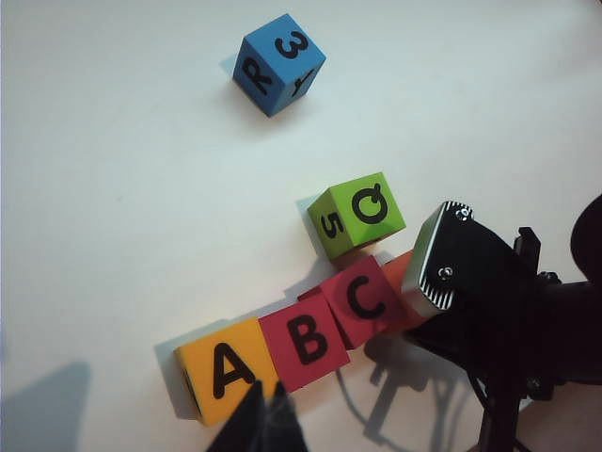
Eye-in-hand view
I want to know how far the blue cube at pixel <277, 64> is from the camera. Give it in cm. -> 34.1 cm
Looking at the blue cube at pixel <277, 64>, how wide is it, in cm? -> 7.3 cm
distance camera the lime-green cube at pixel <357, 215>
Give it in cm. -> 32.7 cm
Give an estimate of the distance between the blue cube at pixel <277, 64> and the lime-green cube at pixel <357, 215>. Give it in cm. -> 13.6 cm
